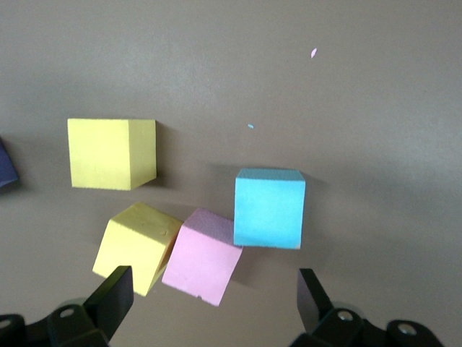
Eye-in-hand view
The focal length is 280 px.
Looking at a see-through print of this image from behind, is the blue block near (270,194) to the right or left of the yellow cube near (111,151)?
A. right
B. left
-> B
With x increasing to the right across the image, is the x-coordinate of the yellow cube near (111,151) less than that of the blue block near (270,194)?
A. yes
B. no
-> A
